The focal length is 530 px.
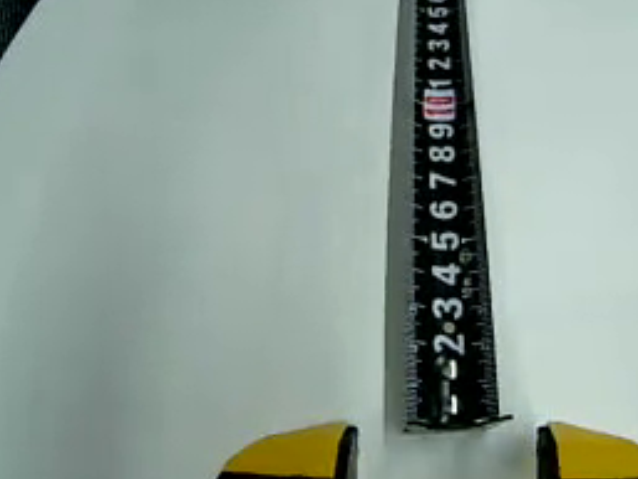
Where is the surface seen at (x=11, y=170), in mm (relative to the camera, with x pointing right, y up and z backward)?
(-126, 22, -185)

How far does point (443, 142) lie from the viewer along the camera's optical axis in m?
0.161

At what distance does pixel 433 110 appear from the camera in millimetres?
167

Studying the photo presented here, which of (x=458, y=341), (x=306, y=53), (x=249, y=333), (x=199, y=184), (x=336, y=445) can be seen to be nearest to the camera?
(x=336, y=445)

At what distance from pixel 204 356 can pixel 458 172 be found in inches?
3.73

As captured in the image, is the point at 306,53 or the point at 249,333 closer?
the point at 249,333

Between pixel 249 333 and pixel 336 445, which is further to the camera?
pixel 249 333

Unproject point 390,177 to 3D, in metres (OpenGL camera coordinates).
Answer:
(0.024, 0.020, -0.172)

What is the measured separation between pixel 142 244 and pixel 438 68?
0.119 m

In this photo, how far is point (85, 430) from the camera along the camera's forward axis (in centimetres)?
14.4

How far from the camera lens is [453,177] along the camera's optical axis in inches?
6.09

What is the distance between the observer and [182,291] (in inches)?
6.33

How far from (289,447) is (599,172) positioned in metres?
0.143

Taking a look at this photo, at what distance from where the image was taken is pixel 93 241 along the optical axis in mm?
170

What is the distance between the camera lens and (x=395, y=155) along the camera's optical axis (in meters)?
0.175

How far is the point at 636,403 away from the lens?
0.134 metres

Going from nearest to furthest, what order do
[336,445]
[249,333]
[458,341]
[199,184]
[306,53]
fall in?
[336,445]
[458,341]
[249,333]
[199,184]
[306,53]

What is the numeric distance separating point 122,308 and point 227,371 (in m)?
0.040

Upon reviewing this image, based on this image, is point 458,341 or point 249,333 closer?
point 458,341

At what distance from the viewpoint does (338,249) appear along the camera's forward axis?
0.163 metres

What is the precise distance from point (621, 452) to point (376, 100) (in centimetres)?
14.4

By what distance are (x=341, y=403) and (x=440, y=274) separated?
0.152ft

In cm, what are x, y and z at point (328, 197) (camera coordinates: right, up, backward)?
(0.3, 1.4, -17.1)
